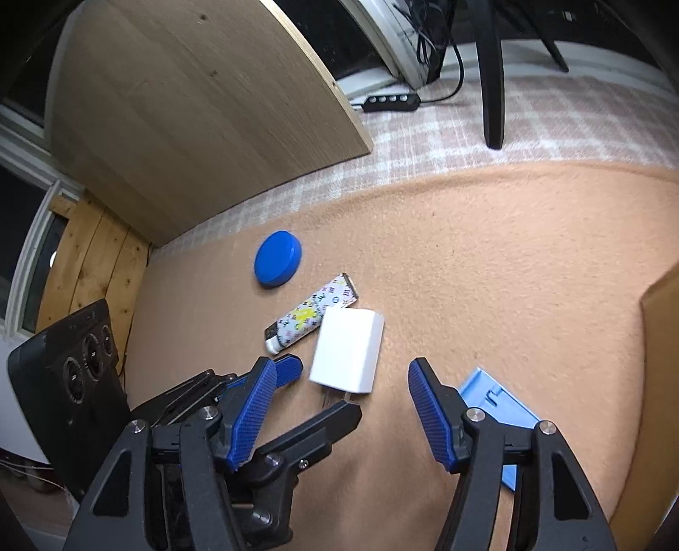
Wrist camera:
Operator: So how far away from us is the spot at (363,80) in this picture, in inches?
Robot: 9.8
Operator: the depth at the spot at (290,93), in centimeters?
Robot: 17.3
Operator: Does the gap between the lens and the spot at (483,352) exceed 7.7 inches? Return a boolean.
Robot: false
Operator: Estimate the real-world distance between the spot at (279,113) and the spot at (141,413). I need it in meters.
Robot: 0.264
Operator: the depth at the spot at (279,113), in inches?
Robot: 7.6
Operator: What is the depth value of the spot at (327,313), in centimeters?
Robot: 15.8
